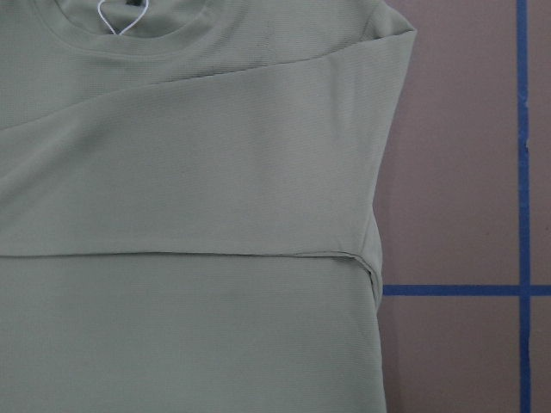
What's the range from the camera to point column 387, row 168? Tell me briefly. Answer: Around 372 mm.
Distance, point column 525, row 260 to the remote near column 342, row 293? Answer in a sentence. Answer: The camera can't see the remote from here.
